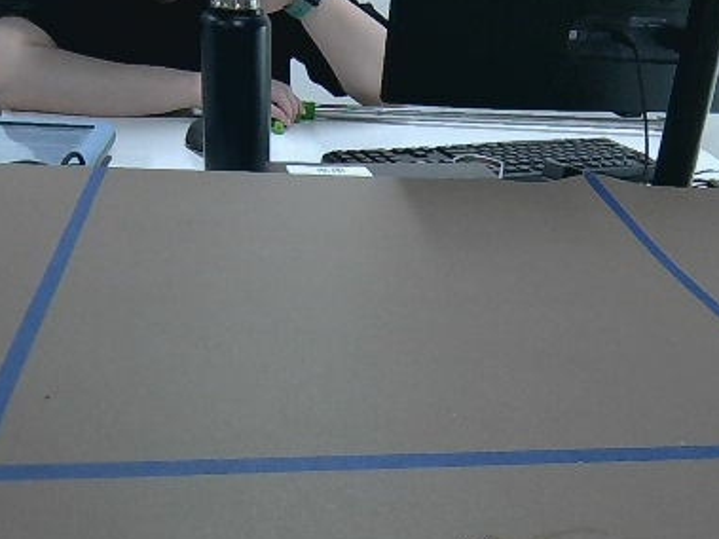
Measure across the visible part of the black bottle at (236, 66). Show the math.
Real size ≈ 6.8 cm
Opposite edges: (202, 66), (270, 66)
Size in the image = 270 − 202 = 68 px
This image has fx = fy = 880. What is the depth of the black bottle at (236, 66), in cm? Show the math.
Depth = focal length × real size / size in the image = 880 × 6.8 / 68 = 88.0 cm
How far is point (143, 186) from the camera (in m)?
0.646
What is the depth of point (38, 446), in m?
0.363
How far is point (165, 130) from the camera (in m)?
1.153
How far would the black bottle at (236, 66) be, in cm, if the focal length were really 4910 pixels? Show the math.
Depth = focal length × real size / size in the image = 4910 × 6.8 / 68 = 491.0 cm
